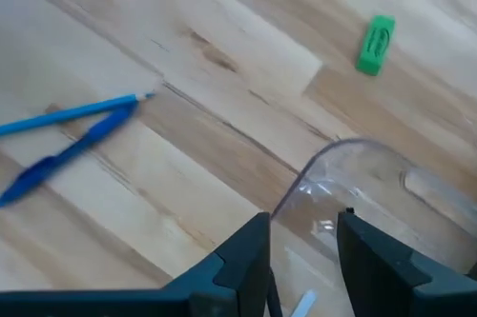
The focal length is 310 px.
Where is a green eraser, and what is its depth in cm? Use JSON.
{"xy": [371, 58], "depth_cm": 25.8}
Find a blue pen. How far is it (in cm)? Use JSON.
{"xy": [38, 172], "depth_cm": 24.9}
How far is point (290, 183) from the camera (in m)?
0.26
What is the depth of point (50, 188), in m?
0.25
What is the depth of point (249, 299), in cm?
6.6
